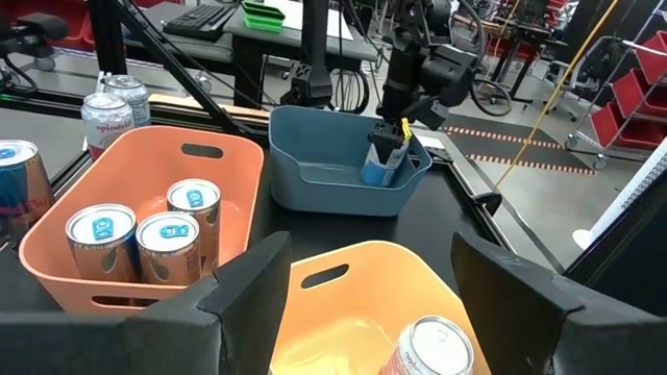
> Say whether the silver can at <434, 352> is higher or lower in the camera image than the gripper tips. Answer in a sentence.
In the camera image, the silver can at <434, 352> appears lower than the gripper tips.
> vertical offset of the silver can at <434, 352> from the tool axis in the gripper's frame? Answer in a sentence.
To line the gripper up with the silver can at <434, 352> in its own frame, it must move 16.9 centimeters down.
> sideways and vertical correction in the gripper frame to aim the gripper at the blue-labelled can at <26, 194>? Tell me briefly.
You'd move 34.1 centimeters left and 7.5 centimeters down.
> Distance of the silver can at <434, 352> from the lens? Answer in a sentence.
From where the picture was taken, the silver can at <434, 352> is about 27.8 centimeters away.
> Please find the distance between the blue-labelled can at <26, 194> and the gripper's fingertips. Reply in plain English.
Distance from the fingertips to the blue-labelled can at <26, 194>: 42.0 centimeters.
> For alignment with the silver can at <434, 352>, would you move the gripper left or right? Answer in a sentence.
The lateral correction needed for the silver can at <434, 352> is to the right.
